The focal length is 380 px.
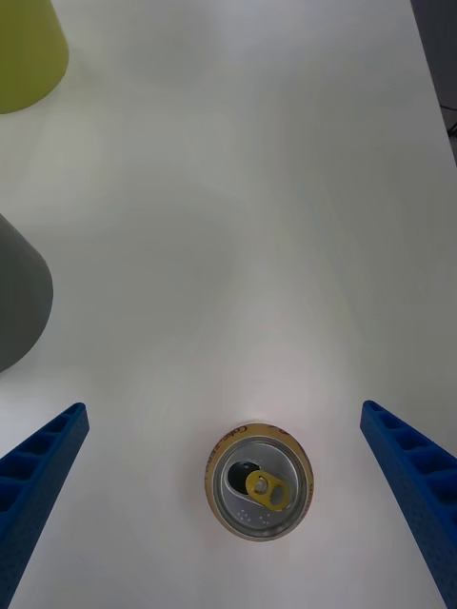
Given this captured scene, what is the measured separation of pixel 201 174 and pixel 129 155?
8.9 centimetres

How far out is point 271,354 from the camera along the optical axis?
358mm

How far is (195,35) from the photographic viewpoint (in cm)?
47.7

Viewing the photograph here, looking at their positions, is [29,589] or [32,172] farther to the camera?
[32,172]

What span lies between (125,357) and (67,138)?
10.86 inches

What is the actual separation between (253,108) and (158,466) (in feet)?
1.324

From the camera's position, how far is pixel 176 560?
1.020ft

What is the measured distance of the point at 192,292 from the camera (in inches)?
14.90

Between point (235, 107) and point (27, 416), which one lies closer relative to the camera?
point (27, 416)

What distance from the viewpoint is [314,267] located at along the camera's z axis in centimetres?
38.2

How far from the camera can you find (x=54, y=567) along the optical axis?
313 mm

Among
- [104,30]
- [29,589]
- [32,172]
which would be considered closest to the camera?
[29,589]

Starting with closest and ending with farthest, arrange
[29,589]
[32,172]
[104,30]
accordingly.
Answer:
[29,589], [32,172], [104,30]

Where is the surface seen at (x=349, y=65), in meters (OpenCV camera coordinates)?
(0.151, -0.297, 0.456)

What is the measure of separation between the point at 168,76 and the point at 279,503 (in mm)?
480

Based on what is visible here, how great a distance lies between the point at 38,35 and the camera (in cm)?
41.0

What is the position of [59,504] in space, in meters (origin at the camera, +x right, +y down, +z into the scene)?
(-0.148, 0.175, 0.327)

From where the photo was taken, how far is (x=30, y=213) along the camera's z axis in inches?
16.25

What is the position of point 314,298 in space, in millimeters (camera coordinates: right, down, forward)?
(87, -8, 372)

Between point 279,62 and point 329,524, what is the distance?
1.673 ft

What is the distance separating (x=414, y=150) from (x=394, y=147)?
0.074ft

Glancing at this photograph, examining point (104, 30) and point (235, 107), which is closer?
point (235, 107)

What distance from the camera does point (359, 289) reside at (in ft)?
1.225
